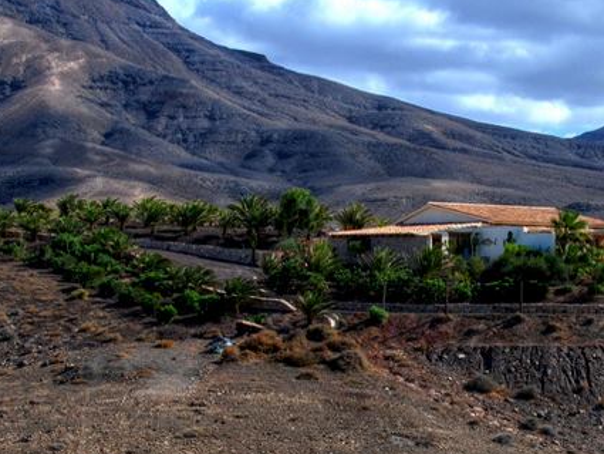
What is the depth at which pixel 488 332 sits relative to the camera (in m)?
32.9

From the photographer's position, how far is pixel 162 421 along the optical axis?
25.3 meters

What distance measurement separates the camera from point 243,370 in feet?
96.6

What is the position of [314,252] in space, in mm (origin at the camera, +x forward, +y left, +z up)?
(37872, -381, -733)

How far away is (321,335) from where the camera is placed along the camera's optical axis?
105ft

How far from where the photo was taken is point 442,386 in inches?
1182

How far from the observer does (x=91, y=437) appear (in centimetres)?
2432

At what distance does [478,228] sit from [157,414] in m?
22.0

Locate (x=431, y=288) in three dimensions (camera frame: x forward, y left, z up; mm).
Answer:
(34961, -3403, -1612)

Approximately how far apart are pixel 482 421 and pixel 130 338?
9.44 metres

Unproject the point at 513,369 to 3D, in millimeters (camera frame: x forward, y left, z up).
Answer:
(31049, -4982, -3354)

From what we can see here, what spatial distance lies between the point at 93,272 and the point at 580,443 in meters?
17.0

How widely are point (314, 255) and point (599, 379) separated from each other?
10.0 meters

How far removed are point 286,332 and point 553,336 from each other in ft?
21.5

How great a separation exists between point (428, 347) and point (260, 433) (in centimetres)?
820

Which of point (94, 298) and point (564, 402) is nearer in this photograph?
point (564, 402)

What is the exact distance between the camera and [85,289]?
37.7m

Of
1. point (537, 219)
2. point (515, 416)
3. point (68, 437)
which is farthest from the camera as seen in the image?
point (537, 219)

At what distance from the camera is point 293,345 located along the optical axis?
3102 centimetres

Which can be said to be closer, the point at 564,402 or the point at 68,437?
the point at 68,437

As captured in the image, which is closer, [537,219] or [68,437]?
[68,437]

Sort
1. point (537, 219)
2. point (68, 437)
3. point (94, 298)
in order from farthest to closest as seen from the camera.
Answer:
point (537, 219) > point (94, 298) > point (68, 437)

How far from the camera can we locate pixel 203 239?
50.7 meters
